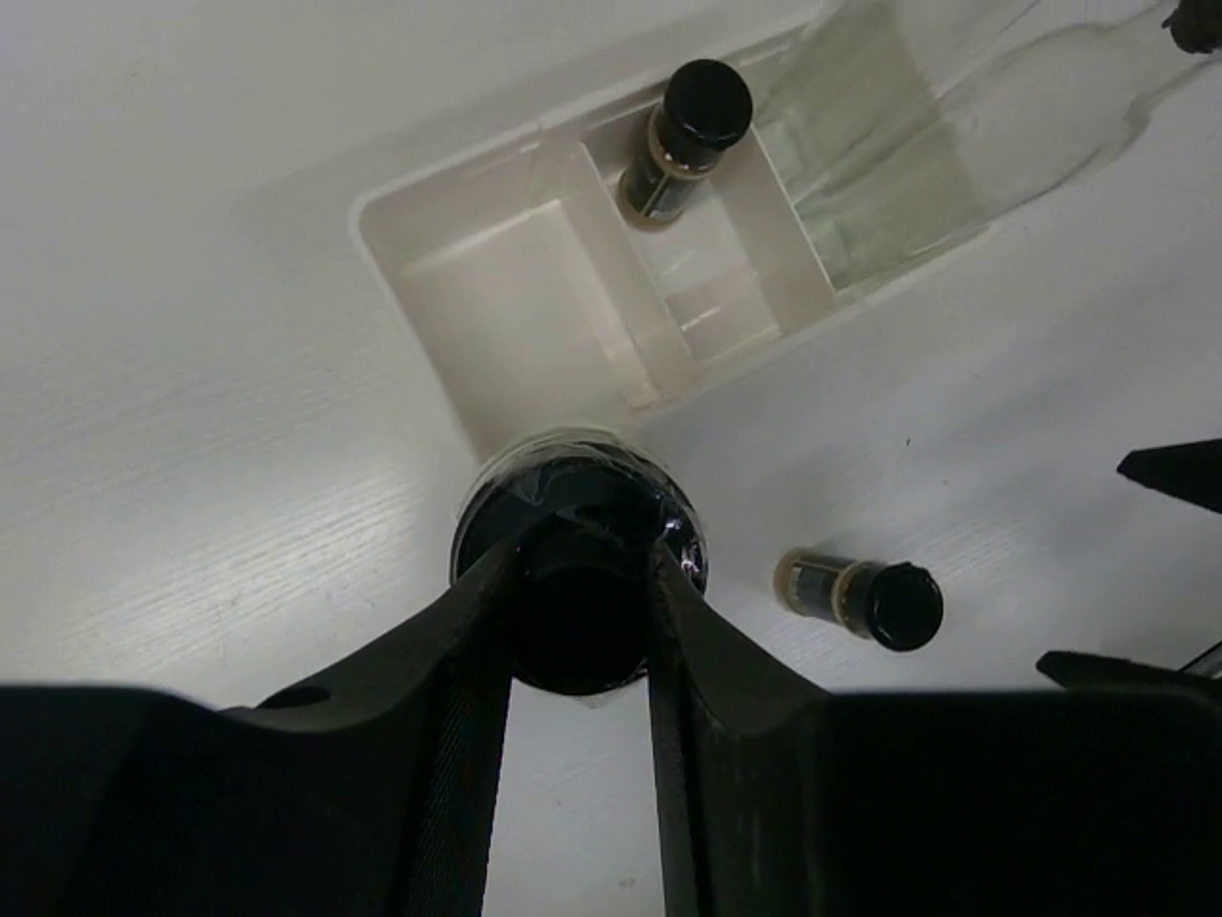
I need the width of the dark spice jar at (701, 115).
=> 3.8 centimetres
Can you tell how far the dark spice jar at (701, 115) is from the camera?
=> 32.7 centimetres
